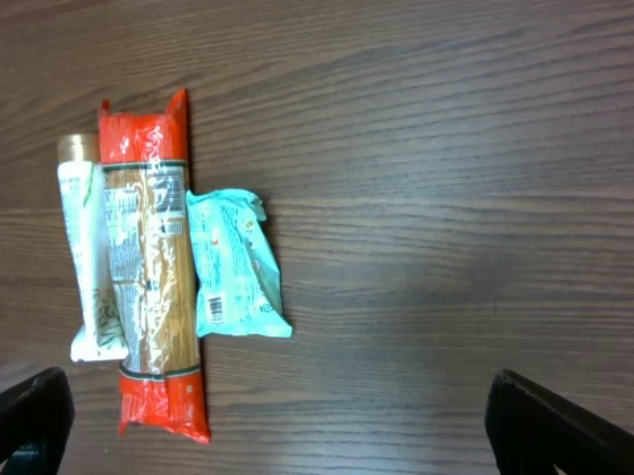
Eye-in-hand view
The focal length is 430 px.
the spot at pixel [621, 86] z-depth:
31.5 cm
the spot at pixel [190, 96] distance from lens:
38.5 cm
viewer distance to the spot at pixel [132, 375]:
35.8 cm
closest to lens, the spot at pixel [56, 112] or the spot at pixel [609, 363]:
the spot at pixel [609, 363]
